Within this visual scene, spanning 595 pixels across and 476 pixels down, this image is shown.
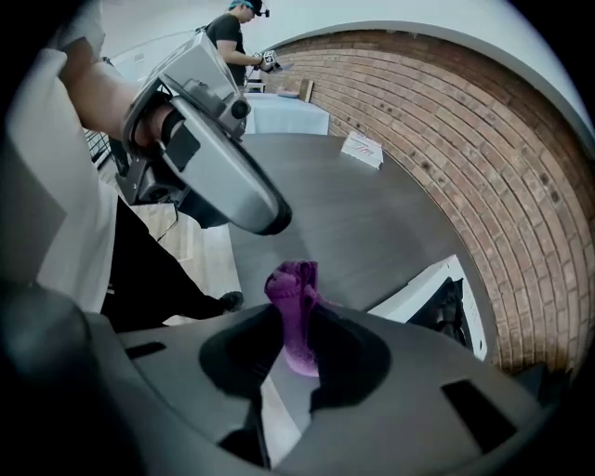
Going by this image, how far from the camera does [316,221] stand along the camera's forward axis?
288 millimetres

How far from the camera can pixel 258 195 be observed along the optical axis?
65 mm

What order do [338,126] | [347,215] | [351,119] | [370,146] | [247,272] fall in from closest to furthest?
[247,272] < [347,215] < [370,146] < [351,119] < [338,126]

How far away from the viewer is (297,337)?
3.58 inches

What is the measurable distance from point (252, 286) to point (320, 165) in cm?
39.5

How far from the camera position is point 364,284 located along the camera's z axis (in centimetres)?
23.2

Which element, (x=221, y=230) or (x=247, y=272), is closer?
(x=247, y=272)

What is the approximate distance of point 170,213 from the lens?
42.95 inches

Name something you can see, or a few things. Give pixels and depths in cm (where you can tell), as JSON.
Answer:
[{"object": "brick wall", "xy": [482, 158]}, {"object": "stove", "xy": [432, 293]}, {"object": "purple cloth", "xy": [295, 315], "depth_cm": 9.5}]

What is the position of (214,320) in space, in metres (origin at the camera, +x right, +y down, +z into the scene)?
(-0.046, 0.048, 0.066)

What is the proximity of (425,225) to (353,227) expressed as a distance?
1.007 feet

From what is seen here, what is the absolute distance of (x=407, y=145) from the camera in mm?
519

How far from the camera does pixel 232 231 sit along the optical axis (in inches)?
9.63

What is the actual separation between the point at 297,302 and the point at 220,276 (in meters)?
0.99

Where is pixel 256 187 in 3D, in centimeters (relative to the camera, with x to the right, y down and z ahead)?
(-1.9, -2.3, 6.4)

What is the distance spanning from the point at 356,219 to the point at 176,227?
139.9 centimetres

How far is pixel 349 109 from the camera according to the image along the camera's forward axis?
74.7 cm

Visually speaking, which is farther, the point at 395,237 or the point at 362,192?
the point at 362,192
